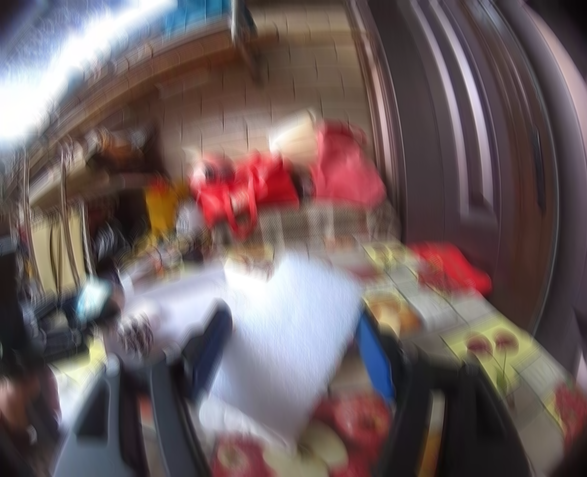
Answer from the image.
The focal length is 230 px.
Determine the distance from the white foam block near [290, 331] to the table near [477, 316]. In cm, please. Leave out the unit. 32.2
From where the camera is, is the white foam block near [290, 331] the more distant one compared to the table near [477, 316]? no
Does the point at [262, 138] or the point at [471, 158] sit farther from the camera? point at [262, 138]
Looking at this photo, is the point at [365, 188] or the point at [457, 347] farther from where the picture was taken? point at [365, 188]
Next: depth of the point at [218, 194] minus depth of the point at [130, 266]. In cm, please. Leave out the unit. -17.1
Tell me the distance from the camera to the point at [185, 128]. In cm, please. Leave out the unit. 108.6
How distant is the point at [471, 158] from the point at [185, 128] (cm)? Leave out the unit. 139.1
